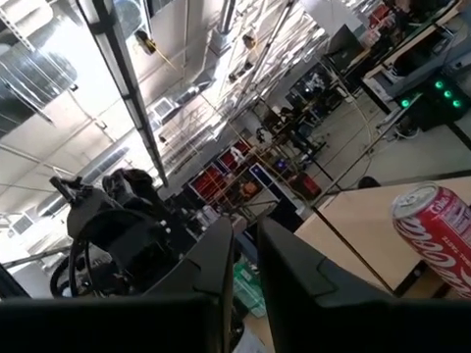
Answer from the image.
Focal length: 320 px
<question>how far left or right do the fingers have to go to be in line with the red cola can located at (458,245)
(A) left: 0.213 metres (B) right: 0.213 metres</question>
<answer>B</answer>
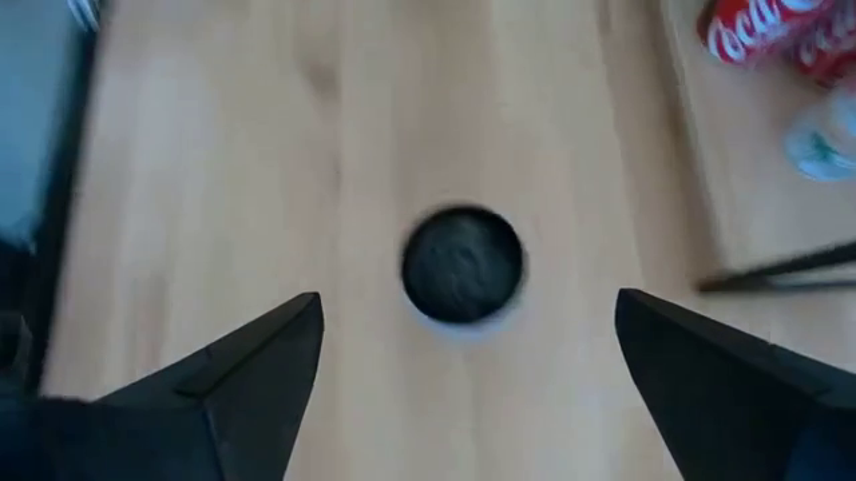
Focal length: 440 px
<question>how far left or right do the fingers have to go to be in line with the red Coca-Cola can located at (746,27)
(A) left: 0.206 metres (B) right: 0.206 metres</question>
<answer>B</answer>
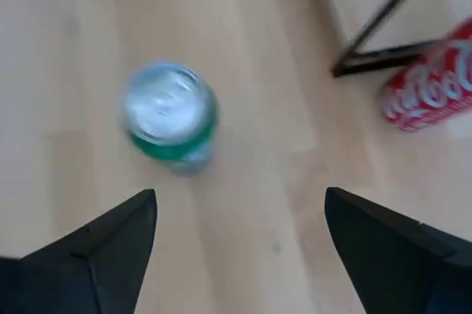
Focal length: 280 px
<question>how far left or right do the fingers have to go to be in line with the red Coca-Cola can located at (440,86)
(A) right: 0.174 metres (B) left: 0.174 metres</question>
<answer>A</answer>
